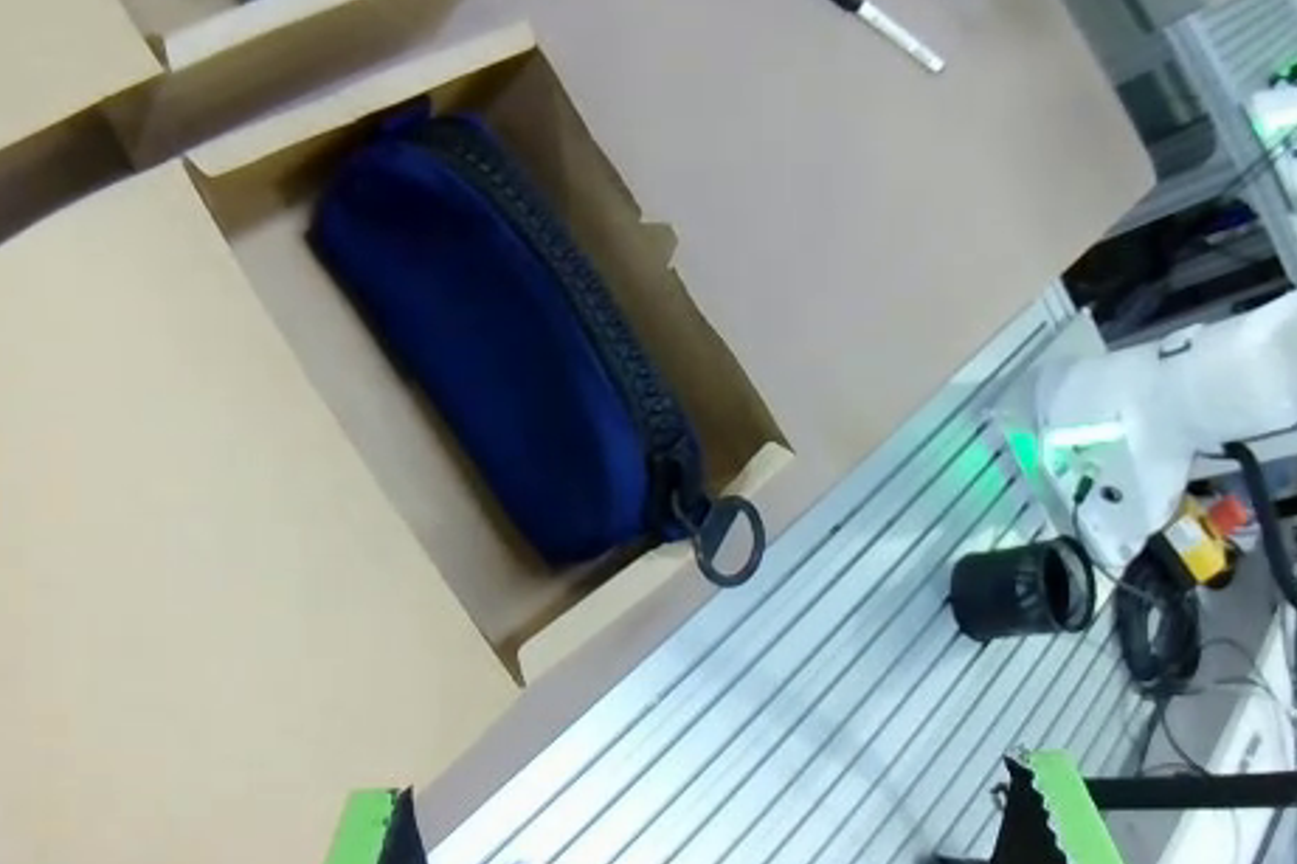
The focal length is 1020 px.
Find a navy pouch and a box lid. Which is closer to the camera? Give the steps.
Navy pouch: at (440, 240), depth ~ 42.3 cm
Box lid: at (128, 606), depth ~ 30.9 cm
Comparison: 30.9 < 42.3
Answer: box lid
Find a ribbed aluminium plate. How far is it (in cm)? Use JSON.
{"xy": [769, 778], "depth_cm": 73.0}
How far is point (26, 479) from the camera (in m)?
0.295
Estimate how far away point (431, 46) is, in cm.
49.8
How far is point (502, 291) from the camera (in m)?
0.421
